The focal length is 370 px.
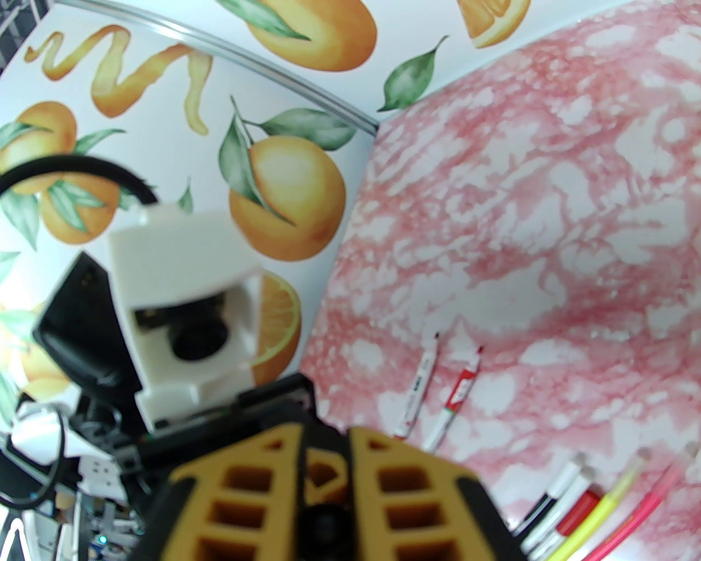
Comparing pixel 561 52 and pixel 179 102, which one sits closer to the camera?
pixel 561 52

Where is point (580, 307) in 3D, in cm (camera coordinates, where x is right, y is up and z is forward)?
(21.4, -3.7, 25.2)

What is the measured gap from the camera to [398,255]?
1.762 ft

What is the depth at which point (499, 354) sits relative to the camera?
12.41 inches

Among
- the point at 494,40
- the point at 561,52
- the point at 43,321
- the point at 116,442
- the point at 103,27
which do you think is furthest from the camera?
the point at 103,27

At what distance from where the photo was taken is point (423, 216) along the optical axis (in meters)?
0.52

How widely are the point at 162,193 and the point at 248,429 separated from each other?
639 mm

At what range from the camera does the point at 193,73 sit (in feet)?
2.23

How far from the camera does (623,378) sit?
0.626 ft

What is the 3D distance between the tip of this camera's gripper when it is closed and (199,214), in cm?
7.7

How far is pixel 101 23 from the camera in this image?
0.57m

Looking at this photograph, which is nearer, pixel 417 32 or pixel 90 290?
pixel 90 290

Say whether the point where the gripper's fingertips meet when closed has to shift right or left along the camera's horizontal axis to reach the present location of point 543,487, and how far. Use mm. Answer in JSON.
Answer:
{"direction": "right", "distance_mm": 170}

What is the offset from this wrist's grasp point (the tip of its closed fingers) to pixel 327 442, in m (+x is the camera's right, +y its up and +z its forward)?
(-0.003, -0.020, 0.040)

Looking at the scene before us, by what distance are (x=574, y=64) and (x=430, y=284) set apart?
1.156 feet

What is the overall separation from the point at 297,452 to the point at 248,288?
4.7 cm

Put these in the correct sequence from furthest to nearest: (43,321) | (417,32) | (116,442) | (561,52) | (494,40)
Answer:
1. (417,32)
2. (494,40)
3. (561,52)
4. (116,442)
5. (43,321)

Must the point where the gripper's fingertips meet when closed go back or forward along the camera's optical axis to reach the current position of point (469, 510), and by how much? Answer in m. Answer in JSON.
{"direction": "back", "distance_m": 0.042}

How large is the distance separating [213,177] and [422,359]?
1.796ft

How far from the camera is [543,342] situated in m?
0.28

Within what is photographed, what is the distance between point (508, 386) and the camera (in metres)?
0.29

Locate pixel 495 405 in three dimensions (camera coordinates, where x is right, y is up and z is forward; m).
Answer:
(0.154, -0.131, 0.295)

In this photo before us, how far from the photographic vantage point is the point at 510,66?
43.3 centimetres

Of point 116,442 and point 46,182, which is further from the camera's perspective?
point 46,182

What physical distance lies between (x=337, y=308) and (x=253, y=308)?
54.7cm

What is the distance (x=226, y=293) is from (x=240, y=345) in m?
0.02

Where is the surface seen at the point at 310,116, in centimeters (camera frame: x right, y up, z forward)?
(-4.5, 34.4, 80.1)
